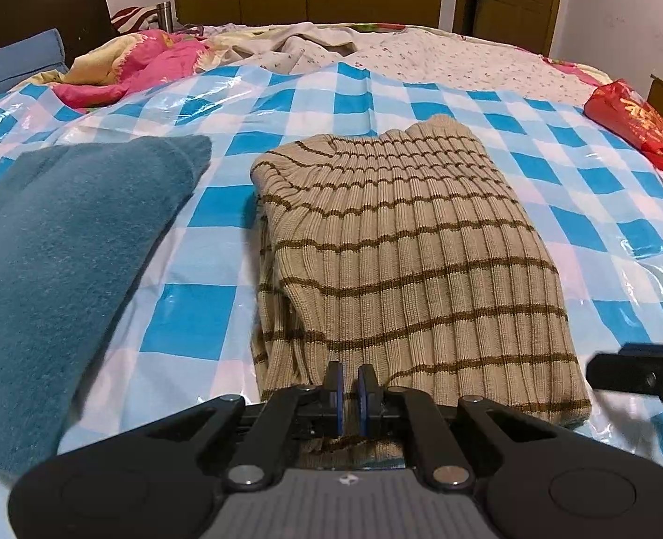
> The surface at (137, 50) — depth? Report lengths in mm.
581 millimetres
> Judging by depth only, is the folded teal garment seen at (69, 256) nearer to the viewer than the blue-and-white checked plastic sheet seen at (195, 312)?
yep
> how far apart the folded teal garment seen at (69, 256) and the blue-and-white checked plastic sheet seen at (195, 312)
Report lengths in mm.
91 millimetres
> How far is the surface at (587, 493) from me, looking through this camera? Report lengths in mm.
40 millimetres
